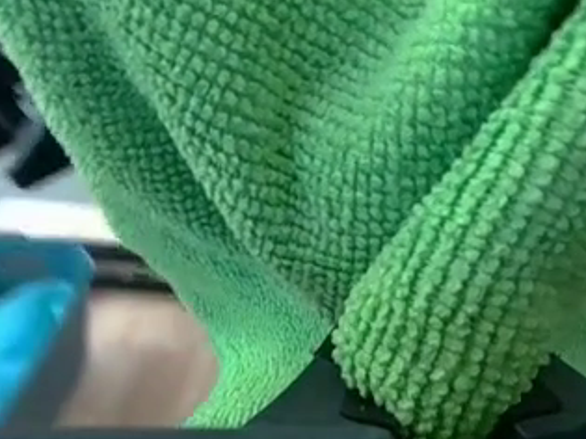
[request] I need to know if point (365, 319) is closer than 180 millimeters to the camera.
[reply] yes
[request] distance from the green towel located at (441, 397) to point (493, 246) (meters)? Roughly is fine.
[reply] 0.02 meters
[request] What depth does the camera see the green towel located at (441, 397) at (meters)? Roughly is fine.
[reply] 0.07 meters
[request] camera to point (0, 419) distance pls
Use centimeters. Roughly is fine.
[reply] 49 centimeters
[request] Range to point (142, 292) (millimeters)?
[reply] 770 millimeters
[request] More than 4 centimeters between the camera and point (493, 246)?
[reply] yes
